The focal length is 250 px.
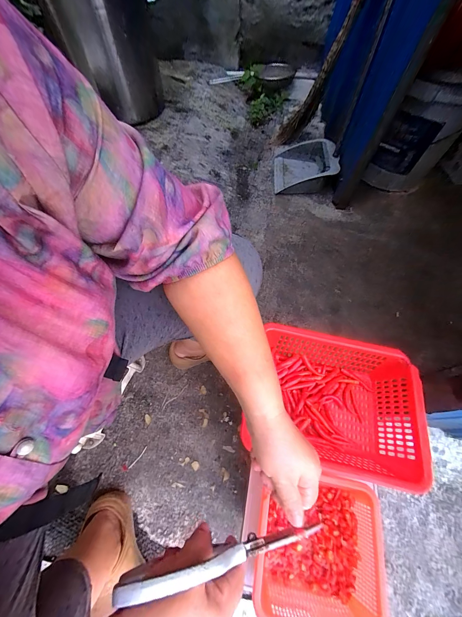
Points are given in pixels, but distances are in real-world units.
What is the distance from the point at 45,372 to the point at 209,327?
0.14 metres

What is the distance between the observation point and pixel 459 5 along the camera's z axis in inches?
21.59

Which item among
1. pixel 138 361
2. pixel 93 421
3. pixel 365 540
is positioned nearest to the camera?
pixel 93 421

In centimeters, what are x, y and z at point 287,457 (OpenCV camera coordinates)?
(5.6, 14.8, 24.4)

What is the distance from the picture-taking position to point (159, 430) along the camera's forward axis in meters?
0.64

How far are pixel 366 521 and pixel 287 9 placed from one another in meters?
2.01

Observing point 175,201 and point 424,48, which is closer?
point 175,201

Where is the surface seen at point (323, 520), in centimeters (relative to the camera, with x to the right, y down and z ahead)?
(14.9, 34.1, 39.5)

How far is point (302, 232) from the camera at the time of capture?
3.116ft

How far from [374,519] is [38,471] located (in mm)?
444

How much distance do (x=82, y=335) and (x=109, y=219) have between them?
0.10 metres

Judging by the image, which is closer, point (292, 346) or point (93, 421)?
point (93, 421)

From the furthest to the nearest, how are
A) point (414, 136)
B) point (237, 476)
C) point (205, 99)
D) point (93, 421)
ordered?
point (205, 99) > point (414, 136) > point (237, 476) > point (93, 421)

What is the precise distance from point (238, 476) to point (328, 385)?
0.34 meters

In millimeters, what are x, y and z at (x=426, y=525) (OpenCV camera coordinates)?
(471, 521, 591)

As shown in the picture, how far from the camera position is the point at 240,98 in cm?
135.5

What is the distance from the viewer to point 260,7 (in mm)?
1308

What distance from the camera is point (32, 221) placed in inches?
5.61

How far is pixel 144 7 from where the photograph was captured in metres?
0.95

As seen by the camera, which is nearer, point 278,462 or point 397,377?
point 278,462

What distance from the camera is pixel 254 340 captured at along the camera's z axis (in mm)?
258

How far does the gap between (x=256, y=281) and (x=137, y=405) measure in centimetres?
52.0

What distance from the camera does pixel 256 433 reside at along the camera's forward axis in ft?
0.83
